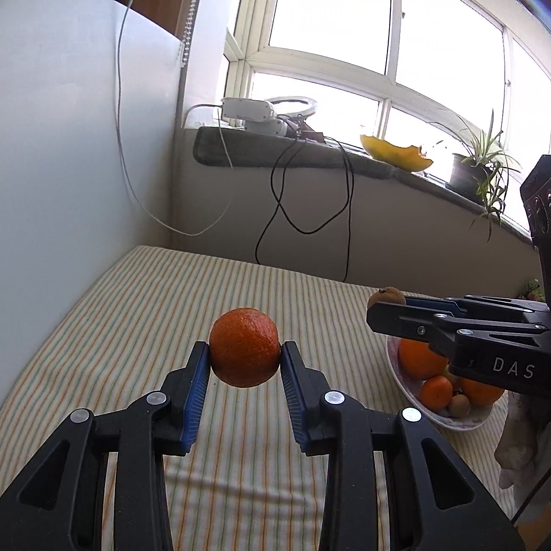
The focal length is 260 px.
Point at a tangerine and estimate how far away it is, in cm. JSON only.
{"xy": [244, 335], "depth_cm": 10.3}
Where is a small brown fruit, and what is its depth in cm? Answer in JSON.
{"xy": [390, 293], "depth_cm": 13.7}
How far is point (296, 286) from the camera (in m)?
0.363
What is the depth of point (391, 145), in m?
0.436
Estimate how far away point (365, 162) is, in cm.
45.6
